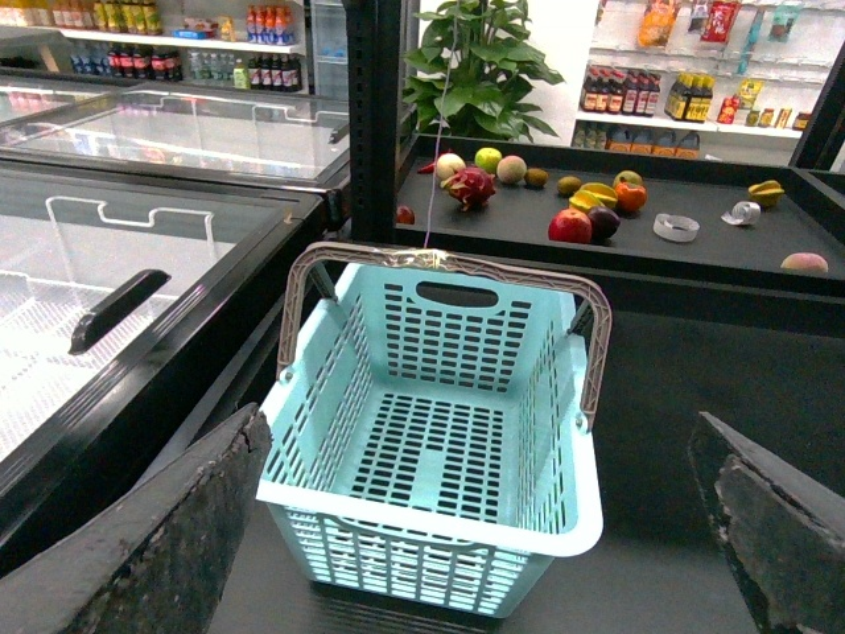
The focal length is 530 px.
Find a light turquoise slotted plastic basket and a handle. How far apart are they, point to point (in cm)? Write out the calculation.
Light turquoise slotted plastic basket: at (429, 474), depth ≈ 65.0 cm
Handle: at (95, 324), depth ≈ 57.4 cm
Difference across the image ≈ 41.2 cm
Depth difference = 65.0 − 57.4 = 7.6 cm
Straight-line distance = √(difference across the image² + depth difference²) = √(41.2² + 7.6²) = 41.9 cm
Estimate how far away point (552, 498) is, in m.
0.47
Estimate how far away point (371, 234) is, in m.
1.02
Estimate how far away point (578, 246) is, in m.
1.07
